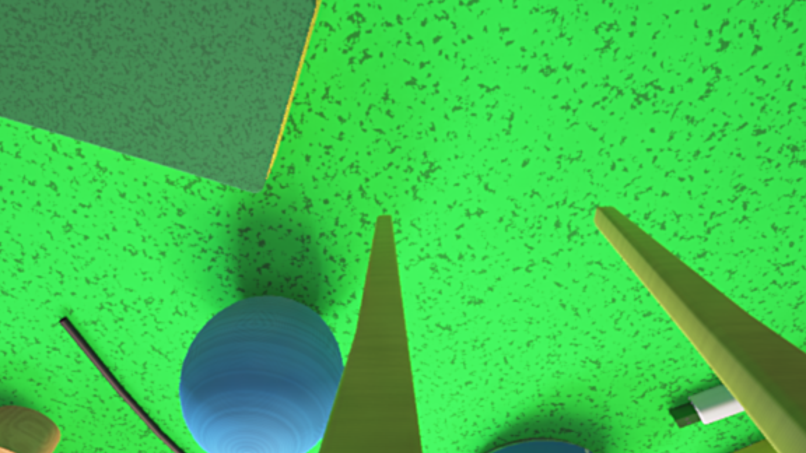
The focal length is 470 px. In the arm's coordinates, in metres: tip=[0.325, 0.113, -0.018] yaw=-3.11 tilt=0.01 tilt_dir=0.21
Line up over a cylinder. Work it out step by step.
Cylinder: pixel (9, 448)
Spot straight below the gripper: (459, 145)
Offset right in the image ~ -0.222 m
Offset up in the image ~ -0.149 m
Image right, in the arm's axes = (cos(yaw), sin(yaw)) = (cos(-3.11), sin(-3.11)) = (-1.000, -0.032)
Image up, in the arm's axes = (-sin(yaw), cos(yaw)) = (0.032, -1.000)
Move = offset right * image right + offset up * image up = -0.222 * (-1.000, -0.032) + (-0.149) * (0.032, -1.000) = (0.217, 0.156) m
Goal = tip + move = (0.325, 0.113) + (0.217, 0.156) = (0.542, 0.269) m
Length of the move = sqrt(0.217**2 + 0.156**2) = 0.267 m
Already lined up (within 0.02 m)? 0.267 >= 0.02, so no
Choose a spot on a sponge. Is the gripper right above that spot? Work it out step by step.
Sponge: pixel (107, 23)
Spot straight below the gripper: (459, 145)
Offset right in the image ~ -0.107 m
Offset up in the image ~ 0.053 m
Image right, in the arm's axes = (cos(yaw), sin(yaw)) = (cos(-3.11), sin(-3.11)) = (-1.000, -0.032)
Image up, in the arm's axes = (-sin(yaw), cos(yaw)) = (0.032, -1.000)
Move = offset right * image right + offset up * image up = -0.107 * (-1.000, -0.032) + 0.053 * (0.032, -1.000) = (0.109, -0.050) m
Goal = tip + move = (0.325, 0.113) + (0.109, -0.050) = (0.434, 0.063) m
Length of the move = sqrt(0.109**2 + (-0.050)**2) = 0.120 m
Lined up (within 0.02 m)? 0.120 >= 0.02, so no
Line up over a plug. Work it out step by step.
Plug: pixel (705, 407)
Spot straight below the gripper: (459, 145)
Offset right in the image ~ 0.132 m
Offset up in the image ~ -0.145 m
Image right, in the arm's axes = (cos(yaw), sin(yaw)) = (cos(-3.11), sin(-3.11)) = (-1.000, -0.032)
Image up, in the arm's axes = (-sin(yaw), cos(yaw)) = (0.032, -1.000)
Move = offset right * image right + offset up * image up = 0.132 * (-1.000, -0.032) + (-0.145) * (0.032, -1.000) = (-0.137, 0.141) m
Goal = tip + move = (0.325, 0.113) + (-0.137, 0.141) = (0.188, 0.254) m
Length of the move = sqrt((-0.137)**2 + 0.141**2) = 0.197 m
Already lined up (within 0.02 m)? 0.197 >= 0.02, so no
